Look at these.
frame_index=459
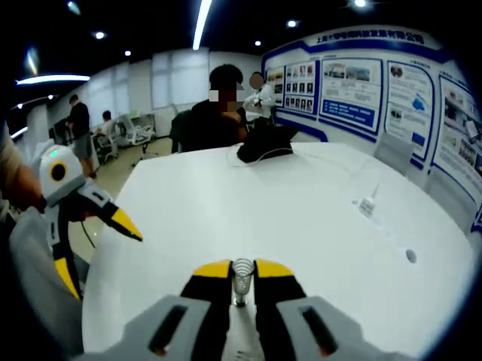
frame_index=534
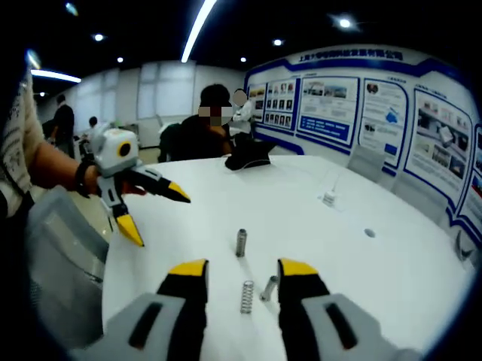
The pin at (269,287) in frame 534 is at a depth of 16.6 centimetres.
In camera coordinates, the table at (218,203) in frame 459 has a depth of 33.0 centimetres.
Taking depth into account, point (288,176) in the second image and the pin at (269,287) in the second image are 52.6 centimetres apart.
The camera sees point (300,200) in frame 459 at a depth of 34.4 centimetres.
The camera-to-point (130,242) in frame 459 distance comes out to 22.0 centimetres.
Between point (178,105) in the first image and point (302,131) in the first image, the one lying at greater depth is point (178,105) in the first image.
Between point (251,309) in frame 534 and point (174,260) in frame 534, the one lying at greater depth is point (174,260) in frame 534.
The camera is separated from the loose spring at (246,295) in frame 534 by 18.7 centimetres.
